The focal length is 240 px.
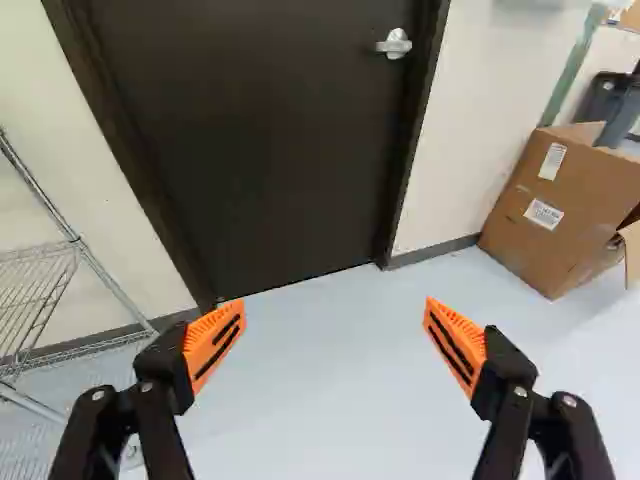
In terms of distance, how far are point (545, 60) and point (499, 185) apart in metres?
0.55

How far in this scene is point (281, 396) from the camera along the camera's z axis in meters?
0.88

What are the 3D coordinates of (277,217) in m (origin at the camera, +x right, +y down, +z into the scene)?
(-0.210, -0.131, 0.963)

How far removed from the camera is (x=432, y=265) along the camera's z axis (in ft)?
4.63

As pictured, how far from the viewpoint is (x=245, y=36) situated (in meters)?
0.63

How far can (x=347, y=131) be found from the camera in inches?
34.39

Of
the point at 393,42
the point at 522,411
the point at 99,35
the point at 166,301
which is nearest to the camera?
the point at 522,411

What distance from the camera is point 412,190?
1061mm

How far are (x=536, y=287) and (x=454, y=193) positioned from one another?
0.68 meters

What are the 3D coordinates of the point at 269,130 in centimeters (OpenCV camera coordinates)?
(-19.7, -39.3, 78.1)

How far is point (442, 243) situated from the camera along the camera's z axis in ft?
4.56

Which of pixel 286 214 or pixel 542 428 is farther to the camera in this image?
pixel 286 214

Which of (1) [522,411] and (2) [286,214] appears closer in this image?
(1) [522,411]

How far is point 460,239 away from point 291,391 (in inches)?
48.96

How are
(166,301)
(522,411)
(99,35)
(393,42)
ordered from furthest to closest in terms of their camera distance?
(166,301) > (393,42) > (99,35) > (522,411)

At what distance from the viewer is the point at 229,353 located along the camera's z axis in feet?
3.27

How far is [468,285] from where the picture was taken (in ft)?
4.26

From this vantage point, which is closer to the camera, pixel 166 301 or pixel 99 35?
pixel 99 35

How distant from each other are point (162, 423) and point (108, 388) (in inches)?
1.63

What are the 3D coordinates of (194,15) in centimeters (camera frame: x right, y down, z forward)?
(-33.7, -58.6, 57.5)

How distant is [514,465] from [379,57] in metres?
0.99

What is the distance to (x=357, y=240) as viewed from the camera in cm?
118.3

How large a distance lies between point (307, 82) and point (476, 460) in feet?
4.31
